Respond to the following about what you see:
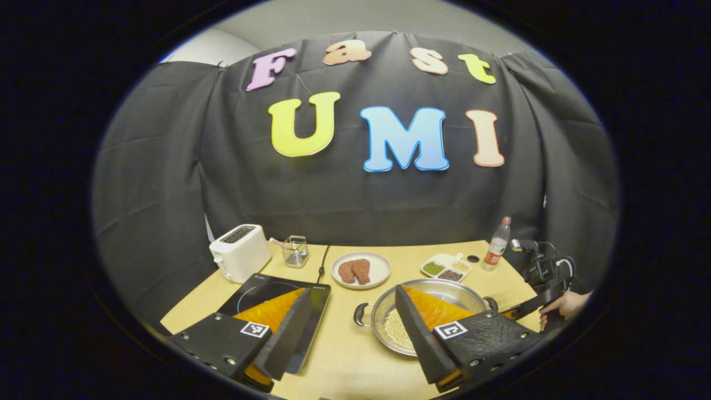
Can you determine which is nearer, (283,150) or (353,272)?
(353,272)

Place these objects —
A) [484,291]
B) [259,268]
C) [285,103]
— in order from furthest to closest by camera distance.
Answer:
[285,103]
[259,268]
[484,291]

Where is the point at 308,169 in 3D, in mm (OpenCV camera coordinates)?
(-207, -178, 750)

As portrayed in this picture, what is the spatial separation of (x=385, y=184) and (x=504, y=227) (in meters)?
0.526

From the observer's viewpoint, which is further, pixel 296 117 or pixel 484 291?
pixel 296 117

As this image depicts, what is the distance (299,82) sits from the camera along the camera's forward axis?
63.6 centimetres

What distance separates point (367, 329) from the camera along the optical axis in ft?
1.149

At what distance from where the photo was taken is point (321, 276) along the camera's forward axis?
0.588 m

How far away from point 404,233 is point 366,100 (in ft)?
2.296

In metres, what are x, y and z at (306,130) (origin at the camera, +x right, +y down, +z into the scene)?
(-0.216, -0.372, 0.707)

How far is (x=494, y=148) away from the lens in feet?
2.041

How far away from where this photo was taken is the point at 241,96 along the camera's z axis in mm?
662

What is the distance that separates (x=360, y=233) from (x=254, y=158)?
0.673m

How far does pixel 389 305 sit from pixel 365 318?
3.21 inches

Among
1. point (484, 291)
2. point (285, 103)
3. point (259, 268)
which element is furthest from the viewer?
point (285, 103)

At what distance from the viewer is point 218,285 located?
1.486 ft

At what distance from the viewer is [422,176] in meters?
0.721

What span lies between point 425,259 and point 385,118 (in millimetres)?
685

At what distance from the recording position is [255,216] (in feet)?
2.739

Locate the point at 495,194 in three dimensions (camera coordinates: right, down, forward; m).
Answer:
(0.719, -0.061, 0.699)

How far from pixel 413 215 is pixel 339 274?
1.427ft

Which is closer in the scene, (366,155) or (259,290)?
(259,290)

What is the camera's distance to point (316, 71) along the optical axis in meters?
0.615
